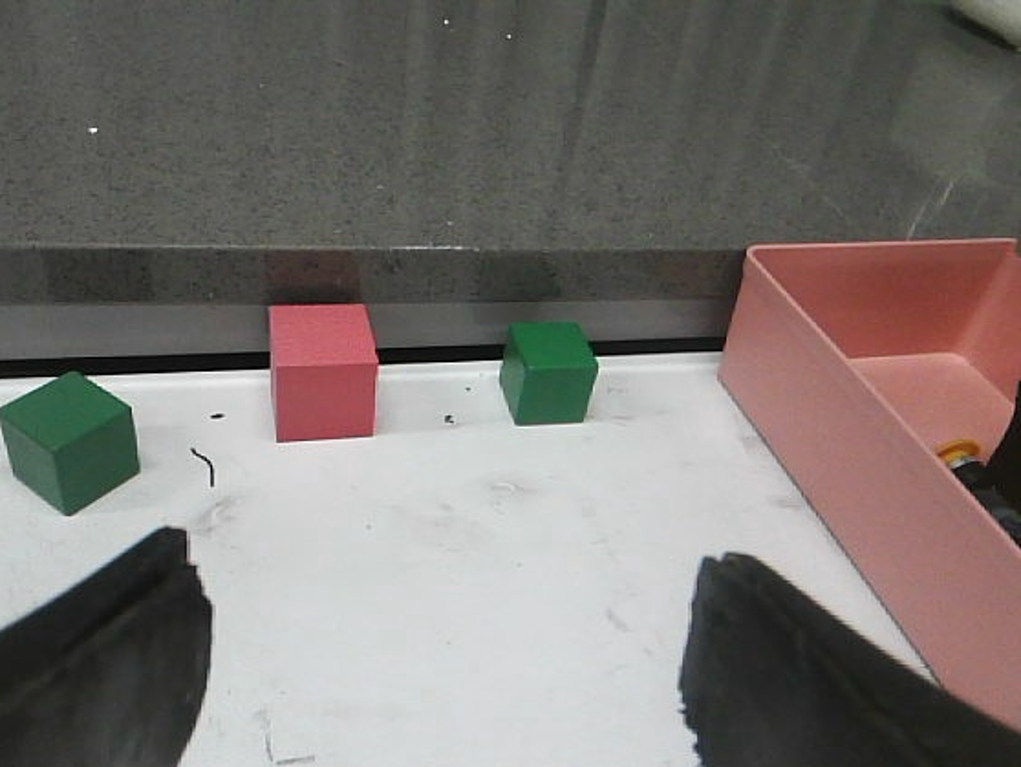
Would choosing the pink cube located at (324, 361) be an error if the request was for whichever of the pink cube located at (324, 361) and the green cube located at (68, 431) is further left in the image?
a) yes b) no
a) yes
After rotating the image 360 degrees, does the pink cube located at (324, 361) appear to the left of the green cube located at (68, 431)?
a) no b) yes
a) no
